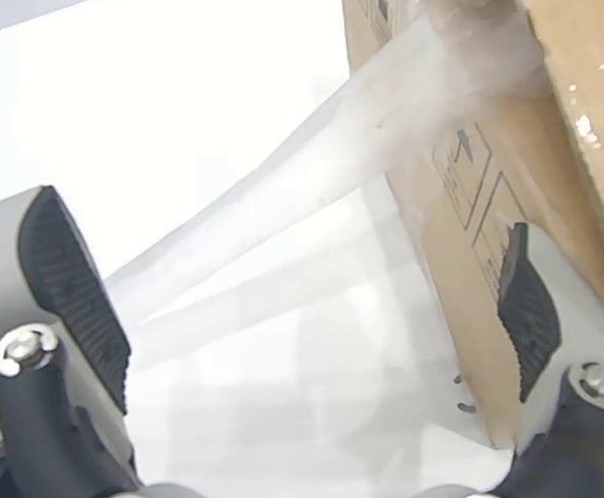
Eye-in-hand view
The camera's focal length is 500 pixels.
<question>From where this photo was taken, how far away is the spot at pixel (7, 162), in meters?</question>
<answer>0.353 m</answer>
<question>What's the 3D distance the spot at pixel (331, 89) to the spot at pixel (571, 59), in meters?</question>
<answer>0.251 m</answer>
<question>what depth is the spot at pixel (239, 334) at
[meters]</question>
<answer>0.277 m</answer>
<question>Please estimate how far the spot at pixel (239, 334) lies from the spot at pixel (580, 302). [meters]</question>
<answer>0.203 m</answer>
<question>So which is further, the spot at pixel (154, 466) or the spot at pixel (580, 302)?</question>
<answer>the spot at pixel (154, 466)</answer>
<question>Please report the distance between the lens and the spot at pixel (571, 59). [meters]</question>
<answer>0.097 m</answer>
